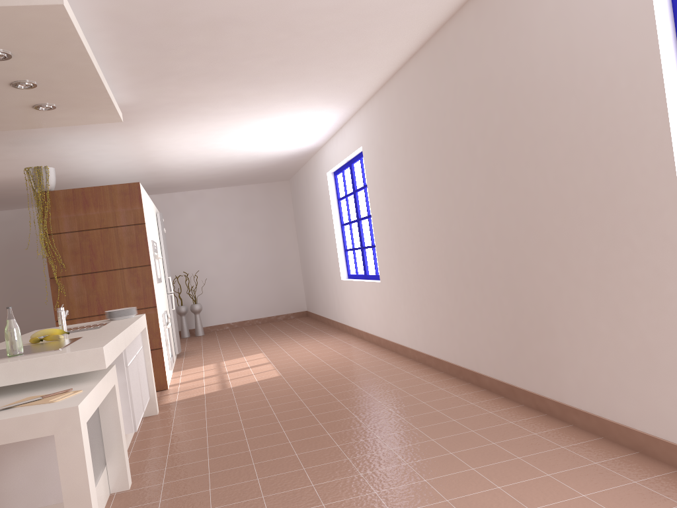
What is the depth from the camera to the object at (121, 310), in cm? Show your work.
Opposite edges: (105, 311), (137, 310)
Actual size across the line of sight ≈ 24.8 cm
Size in the image = sqrt((137 - 105)^2 + (311 - 310)^2) = 32 px
Focal length ≈ 590 px
Depth = focal length * actual size / size in the image = 590 * 24.8 / 32 = 457.2 cm
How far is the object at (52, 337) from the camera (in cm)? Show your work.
Opposite edges: (41, 339), (64, 336)
Actual size across the line of sight ≈ 13.5 cm
Size in the image = sqrt((64 - 41)^2 + (339 - 336)^2) = 23 px
Depth = focal length * actual size / size in the image = 590 * 13.5 / 23 = 346.3 cm
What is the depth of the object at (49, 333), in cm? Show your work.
Opposite edges: (30, 337), (66, 331)
Actual size across the line of sight ≈ 20.9 cm
Size in the image = sqrt((66 - 30)^2 + (337 - 331)^2) = 36 px
Depth = focal length * actual size / size in the image = 590 * 20.9 / 36 = 342.5 cm
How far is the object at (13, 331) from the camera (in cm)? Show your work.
Opposite edges: (9, 306), (15, 355)
Actual size across the line of sight ≈ 23.4 cm
Size in the image = sqrt((15 - 9)^2 + (355 - 306)^2) = 49 px
Depth = focal length * actual size / size in the image = 590 * 23.4 / 49 = 281.8 cm
